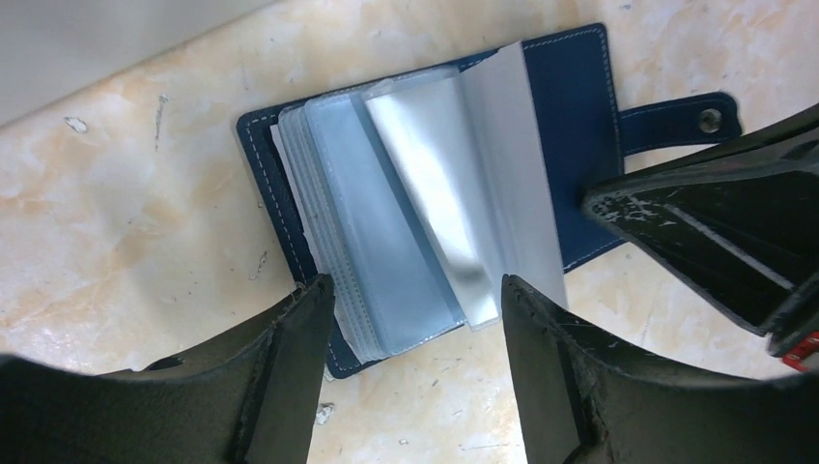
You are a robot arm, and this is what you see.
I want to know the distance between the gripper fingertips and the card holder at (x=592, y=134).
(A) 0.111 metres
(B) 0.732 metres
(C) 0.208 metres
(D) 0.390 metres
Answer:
(A)
